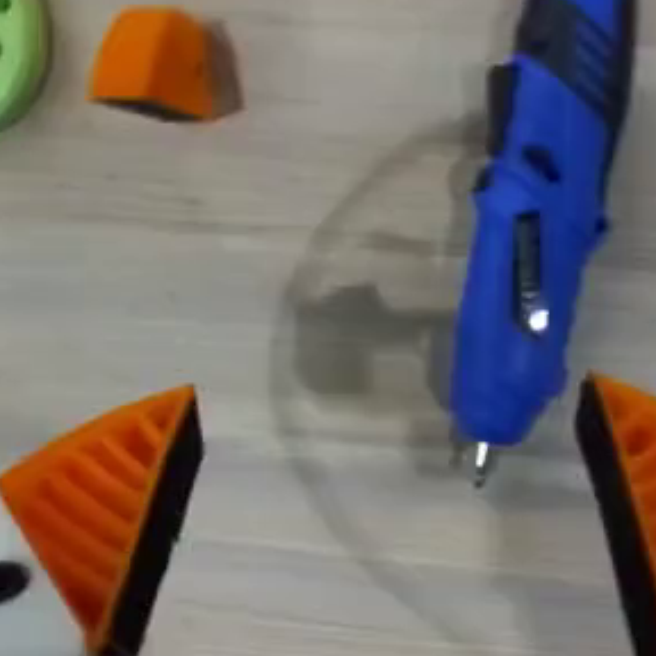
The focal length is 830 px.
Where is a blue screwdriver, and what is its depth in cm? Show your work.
Location: (563, 83)
Opposite edges: (477, 216), (604, 232)
Size in the image = √((604 - 477)² + (232 - 216)²) = 128 px
Real size ≈ 5.2 cm
Depth = focal length × real size / size in the image = 830 × 5.2 / 128 = 33.7 cm
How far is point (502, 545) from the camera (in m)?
0.389
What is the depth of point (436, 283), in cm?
36.7
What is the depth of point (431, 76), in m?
0.350
